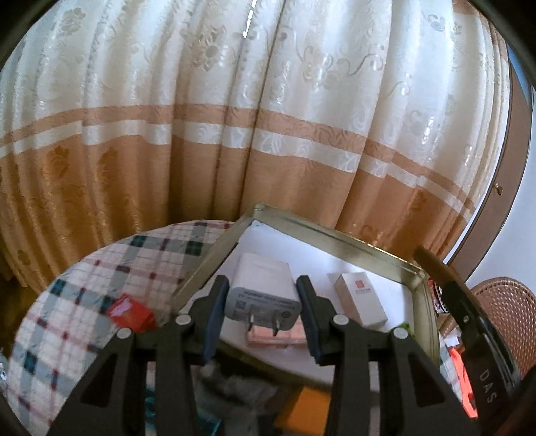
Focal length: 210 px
> Tell me the width of the white plug adapter in the real world.
roughly 37 millimetres
> Which is the more faraway one, the metal tray or the white box located at (x=358, y=297)?
the metal tray
